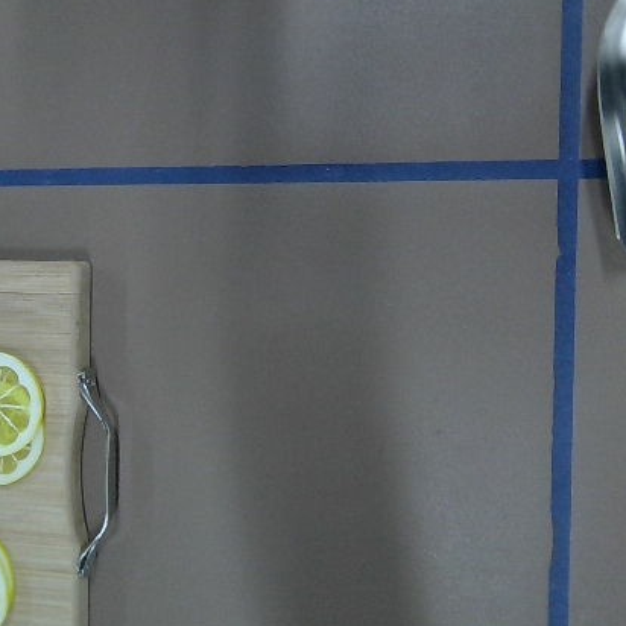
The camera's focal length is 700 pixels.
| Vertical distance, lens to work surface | 38.1 centimetres |
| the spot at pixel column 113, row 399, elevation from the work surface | 0.0 centimetres |
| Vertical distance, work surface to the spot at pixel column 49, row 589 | 1.5 centimetres |
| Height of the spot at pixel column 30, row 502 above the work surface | 1.6 centimetres |
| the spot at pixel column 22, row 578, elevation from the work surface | 1.6 centimetres |
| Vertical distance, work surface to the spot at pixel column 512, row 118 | 0.0 centimetres |
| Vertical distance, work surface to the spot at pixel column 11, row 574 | 1.8 centimetres |
